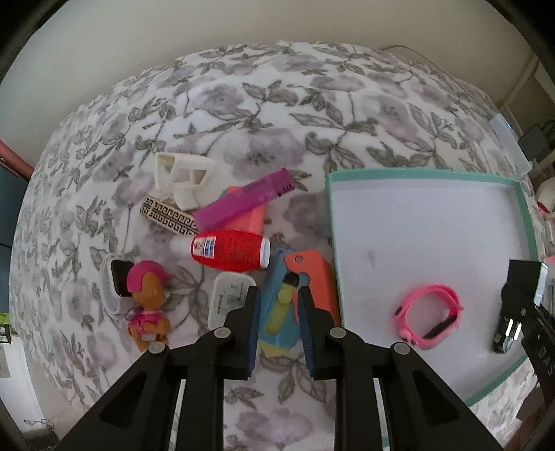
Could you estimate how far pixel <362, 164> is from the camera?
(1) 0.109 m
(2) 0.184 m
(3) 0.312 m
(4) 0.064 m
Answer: (2)
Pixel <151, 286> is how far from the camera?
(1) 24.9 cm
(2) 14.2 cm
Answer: (2)
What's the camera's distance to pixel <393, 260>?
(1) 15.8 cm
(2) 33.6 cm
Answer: (1)
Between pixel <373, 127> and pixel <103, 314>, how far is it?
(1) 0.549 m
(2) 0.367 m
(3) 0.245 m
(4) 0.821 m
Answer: (2)
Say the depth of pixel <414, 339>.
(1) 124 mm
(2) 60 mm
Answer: (1)
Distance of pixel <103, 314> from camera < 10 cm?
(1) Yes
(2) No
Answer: (2)
